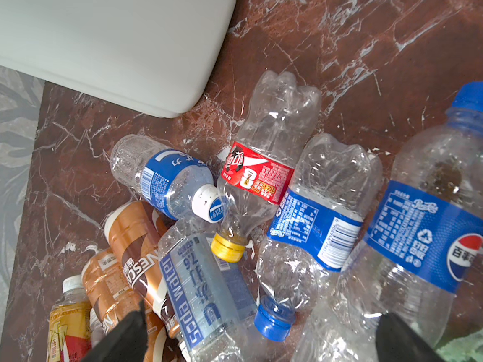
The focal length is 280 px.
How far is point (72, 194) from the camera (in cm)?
49.9
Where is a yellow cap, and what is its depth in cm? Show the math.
Location: (227, 249)
Edge pixels: (212, 243), (242, 256)
Span in pixels = sqrt((242 - 212)^2 + (256 - 243)^2) = 33 px
Actual span: about 2.9 cm
Depth = focal length * actual span / span in pixels = 280 * 2.9 / 33 = 24.6 cm
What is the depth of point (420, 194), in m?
0.161
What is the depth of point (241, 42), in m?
0.343
